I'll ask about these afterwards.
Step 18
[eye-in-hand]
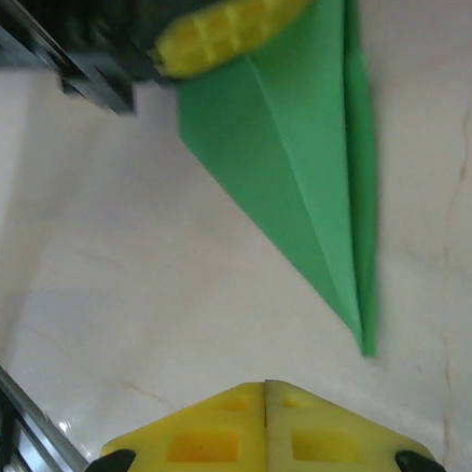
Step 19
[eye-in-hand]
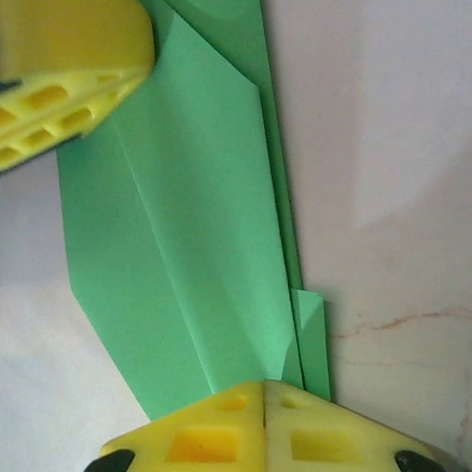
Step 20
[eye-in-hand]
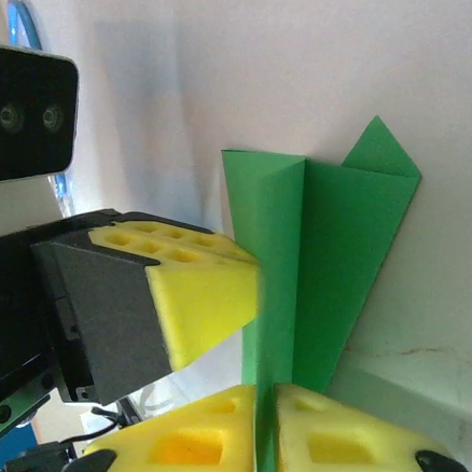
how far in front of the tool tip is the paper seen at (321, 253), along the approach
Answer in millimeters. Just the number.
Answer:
34
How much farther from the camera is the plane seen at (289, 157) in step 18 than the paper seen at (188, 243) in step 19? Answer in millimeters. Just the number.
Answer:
53
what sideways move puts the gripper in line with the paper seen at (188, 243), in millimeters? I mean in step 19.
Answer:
left: 19
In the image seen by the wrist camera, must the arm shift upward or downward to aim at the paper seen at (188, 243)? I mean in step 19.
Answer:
up
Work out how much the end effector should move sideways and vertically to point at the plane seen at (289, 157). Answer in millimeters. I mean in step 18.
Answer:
right: 9, then up: 33
